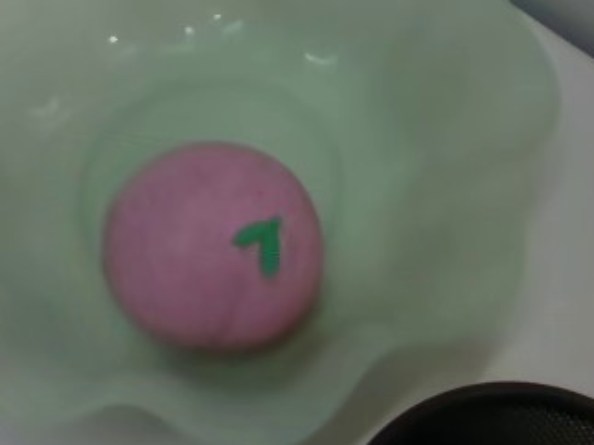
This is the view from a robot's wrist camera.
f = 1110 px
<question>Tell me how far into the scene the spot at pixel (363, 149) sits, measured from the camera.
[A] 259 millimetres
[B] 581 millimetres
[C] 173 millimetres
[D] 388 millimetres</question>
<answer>[D] 388 millimetres</answer>
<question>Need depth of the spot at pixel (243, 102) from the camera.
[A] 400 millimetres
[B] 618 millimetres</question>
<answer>[A] 400 millimetres</answer>
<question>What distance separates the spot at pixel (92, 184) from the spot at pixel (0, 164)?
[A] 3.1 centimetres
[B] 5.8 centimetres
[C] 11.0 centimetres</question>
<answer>[A] 3.1 centimetres</answer>
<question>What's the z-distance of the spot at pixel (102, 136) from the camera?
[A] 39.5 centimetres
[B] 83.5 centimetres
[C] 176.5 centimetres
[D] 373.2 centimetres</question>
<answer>[A] 39.5 centimetres</answer>
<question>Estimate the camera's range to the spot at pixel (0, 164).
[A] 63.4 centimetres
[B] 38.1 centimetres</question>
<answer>[B] 38.1 centimetres</answer>
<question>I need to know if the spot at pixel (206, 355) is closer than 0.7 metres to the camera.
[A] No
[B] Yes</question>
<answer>[B] Yes</answer>
